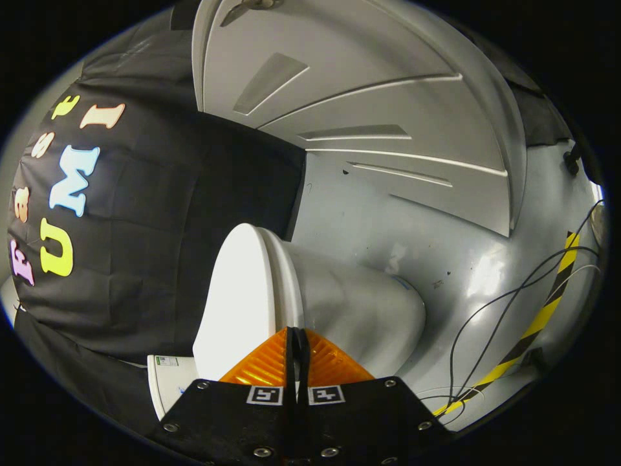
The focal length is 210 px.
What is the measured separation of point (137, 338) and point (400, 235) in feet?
4.118

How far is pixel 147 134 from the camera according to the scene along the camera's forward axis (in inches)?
25.07

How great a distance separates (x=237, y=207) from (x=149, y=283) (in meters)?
0.582

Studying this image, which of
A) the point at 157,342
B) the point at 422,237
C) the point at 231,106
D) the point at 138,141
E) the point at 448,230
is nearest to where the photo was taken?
the point at 231,106

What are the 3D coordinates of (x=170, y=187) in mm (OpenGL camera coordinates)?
(-593, 232, -746)

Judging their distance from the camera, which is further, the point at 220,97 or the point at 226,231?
the point at 226,231

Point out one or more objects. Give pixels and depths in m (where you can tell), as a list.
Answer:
- white toilet lid [240, 298]
- grey floor [462, 259]: 0.394 m
- toilet bowl [358, 310]

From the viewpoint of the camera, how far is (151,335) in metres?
0.701

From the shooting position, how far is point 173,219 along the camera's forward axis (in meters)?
0.769

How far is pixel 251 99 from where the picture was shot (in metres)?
0.191

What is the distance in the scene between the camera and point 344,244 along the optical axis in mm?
712

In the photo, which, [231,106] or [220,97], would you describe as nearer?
[220,97]

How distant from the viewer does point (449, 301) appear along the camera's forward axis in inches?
15.59

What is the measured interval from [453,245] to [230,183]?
2.935 feet

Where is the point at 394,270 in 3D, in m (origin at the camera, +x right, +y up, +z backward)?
(0.231, -0.117, -0.543)

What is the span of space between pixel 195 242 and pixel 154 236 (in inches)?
7.47

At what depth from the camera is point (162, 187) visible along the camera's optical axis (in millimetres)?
727

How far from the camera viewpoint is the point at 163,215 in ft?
2.438
